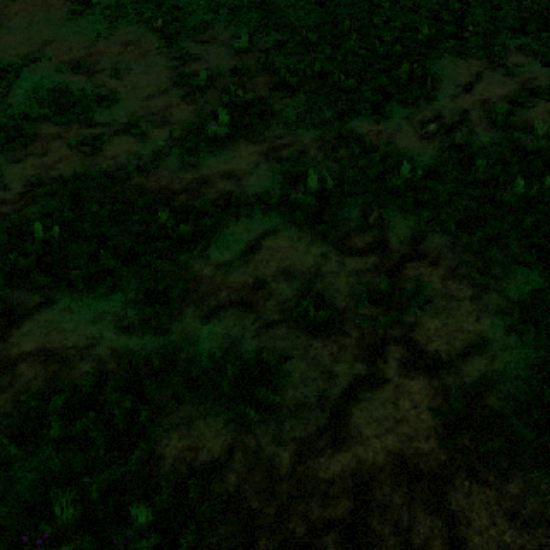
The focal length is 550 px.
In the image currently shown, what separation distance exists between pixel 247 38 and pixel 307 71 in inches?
80.5

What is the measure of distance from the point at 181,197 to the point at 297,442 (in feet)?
16.3

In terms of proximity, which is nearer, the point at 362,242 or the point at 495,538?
the point at 495,538

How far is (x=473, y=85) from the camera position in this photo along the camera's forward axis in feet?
37.5

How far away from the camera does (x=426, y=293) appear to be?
680 centimetres

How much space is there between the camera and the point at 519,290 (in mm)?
6737

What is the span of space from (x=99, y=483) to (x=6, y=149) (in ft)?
26.0

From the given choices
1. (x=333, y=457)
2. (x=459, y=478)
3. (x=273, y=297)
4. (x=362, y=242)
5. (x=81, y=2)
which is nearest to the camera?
(x=459, y=478)

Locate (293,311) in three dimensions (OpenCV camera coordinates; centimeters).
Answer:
(25, 39, 687)

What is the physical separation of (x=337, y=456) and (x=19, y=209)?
6.97 metres

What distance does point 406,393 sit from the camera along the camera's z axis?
5958 millimetres

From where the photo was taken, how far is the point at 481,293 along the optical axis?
6790 mm

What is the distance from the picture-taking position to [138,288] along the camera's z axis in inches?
306

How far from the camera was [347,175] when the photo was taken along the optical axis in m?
9.21

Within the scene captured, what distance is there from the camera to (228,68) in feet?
42.4

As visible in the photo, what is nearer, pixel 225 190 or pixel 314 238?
pixel 314 238

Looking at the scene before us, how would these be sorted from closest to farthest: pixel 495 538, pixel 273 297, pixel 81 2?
pixel 495 538 < pixel 273 297 < pixel 81 2

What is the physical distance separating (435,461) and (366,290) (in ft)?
7.46

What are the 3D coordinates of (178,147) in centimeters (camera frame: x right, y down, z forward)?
(-184, -251, 1058)

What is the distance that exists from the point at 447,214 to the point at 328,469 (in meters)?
4.16

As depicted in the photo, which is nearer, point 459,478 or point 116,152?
point 459,478

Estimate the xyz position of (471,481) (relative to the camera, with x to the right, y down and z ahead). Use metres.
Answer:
(1.79, 1.81, 5.21)

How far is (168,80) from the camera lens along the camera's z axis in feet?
41.5
